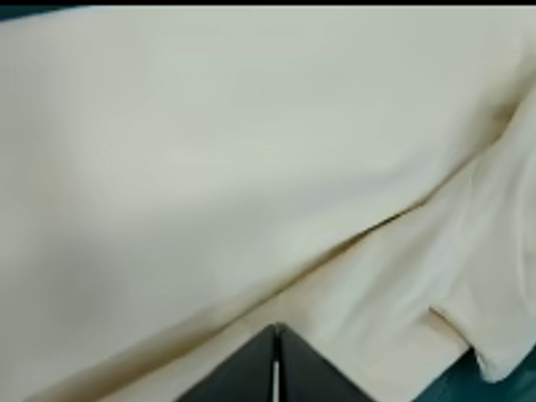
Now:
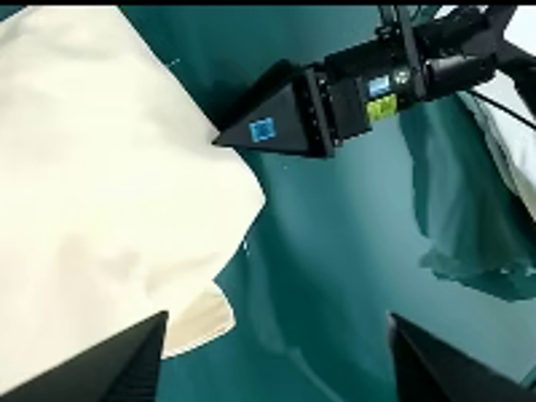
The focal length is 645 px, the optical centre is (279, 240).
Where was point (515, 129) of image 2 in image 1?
out of view
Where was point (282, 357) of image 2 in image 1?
out of view
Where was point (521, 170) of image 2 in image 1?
out of view
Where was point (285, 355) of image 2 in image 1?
out of view
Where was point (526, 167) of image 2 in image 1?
out of view
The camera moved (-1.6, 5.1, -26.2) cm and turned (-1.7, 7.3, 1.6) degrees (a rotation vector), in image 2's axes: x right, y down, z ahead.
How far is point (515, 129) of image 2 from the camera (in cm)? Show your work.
Match in image 1: out of view, so can't triangulate
Estimated depth ≈ 86.1 cm
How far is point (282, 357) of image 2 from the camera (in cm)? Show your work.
Match in image 1: out of view, so can't triangulate
Estimated depth ≈ 58.5 cm
